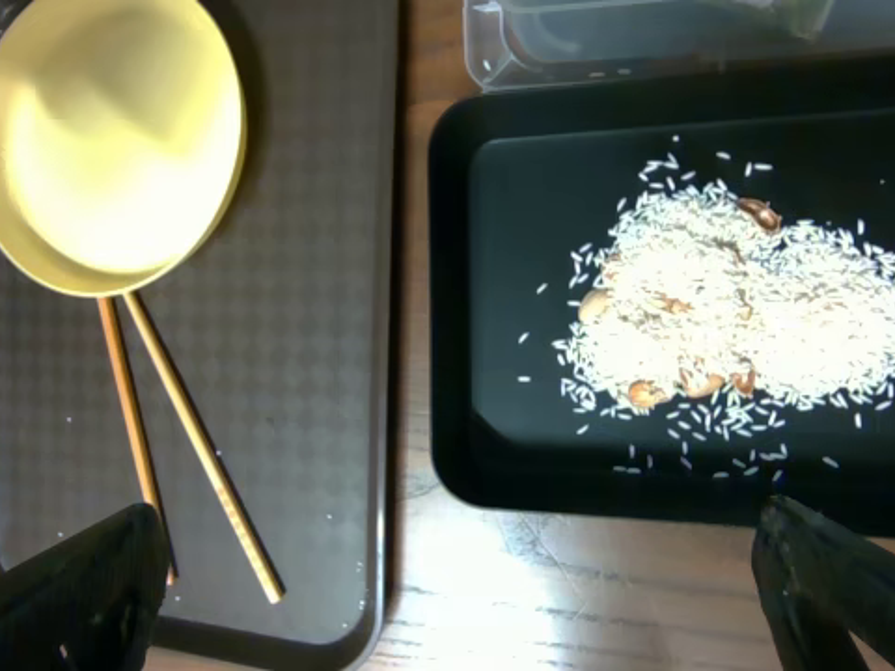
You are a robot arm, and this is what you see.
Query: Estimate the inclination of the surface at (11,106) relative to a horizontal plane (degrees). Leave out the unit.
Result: 39
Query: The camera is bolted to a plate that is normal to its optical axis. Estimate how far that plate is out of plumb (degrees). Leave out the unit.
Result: 75
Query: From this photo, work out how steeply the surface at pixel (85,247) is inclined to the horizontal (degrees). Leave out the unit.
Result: 3
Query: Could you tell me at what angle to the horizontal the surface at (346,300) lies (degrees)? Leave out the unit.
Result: 1
